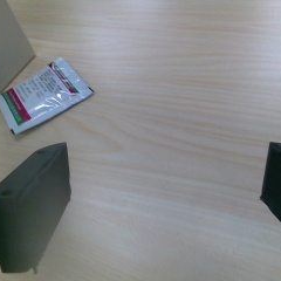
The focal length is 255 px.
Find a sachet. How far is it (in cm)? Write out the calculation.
Position in the image: (43, 95)
Endpoints: (5, 119), (78, 74)
Apparent span = sqrt((78 - 5)^2 + (119 - 74)^2) = 86 px
True span: about 8.3 cm
Depth = focal length * true span / apparent span = 255 * 8.3 / 86 = 24.6 cm
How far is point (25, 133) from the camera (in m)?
0.232
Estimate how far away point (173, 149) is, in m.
0.203
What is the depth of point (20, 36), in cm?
27.6
